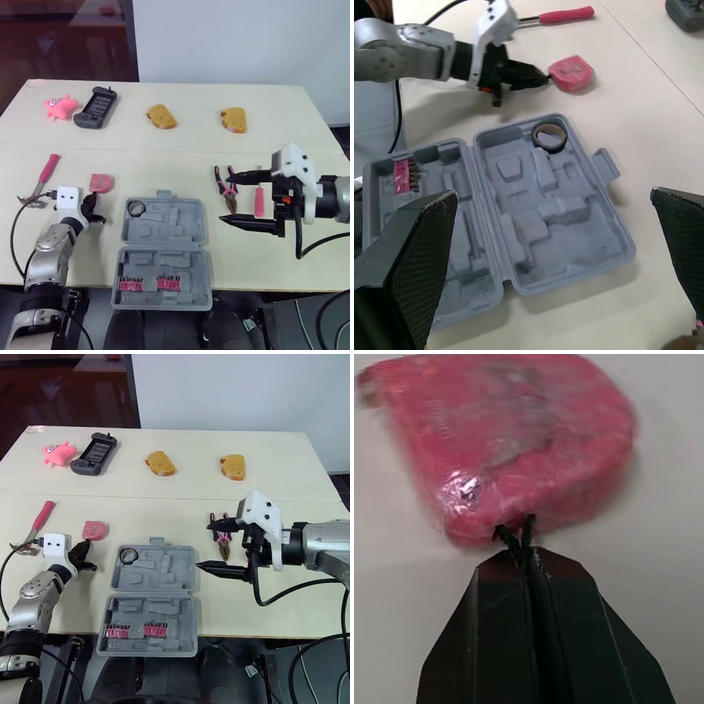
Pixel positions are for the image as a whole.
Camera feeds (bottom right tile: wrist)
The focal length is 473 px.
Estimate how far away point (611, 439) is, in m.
0.108
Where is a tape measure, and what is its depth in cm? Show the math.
Pixel: (509, 434)
Endpoints: (405, 460), (631, 406)
Apparent size = √((631 − 405)² + (460 − 406)²) = 232 px
True size ≈ 5.6 cm
Distance from the camera = focal length × true size / apparent size = 473 × 5.6 / 232 = 11.4 cm
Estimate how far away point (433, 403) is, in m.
0.110
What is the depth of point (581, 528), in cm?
10.3
